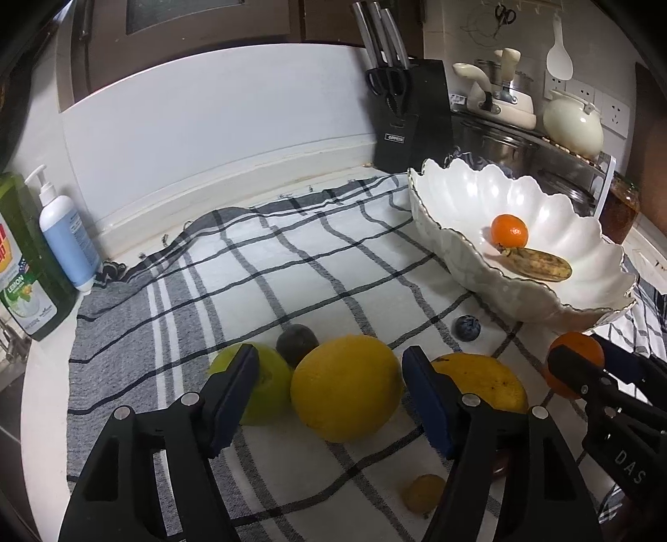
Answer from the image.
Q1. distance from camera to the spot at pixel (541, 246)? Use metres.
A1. Its depth is about 0.253 metres.

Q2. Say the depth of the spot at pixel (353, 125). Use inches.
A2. It's about 16.6 inches away.

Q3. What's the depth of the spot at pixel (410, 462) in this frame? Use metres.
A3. It's 0.115 metres away.

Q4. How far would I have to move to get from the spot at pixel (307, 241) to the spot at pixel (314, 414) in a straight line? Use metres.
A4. approx 0.199 metres

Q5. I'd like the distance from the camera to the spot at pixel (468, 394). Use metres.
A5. It's roughly 0.075 metres from the lens.

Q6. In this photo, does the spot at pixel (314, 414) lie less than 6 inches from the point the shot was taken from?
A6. yep

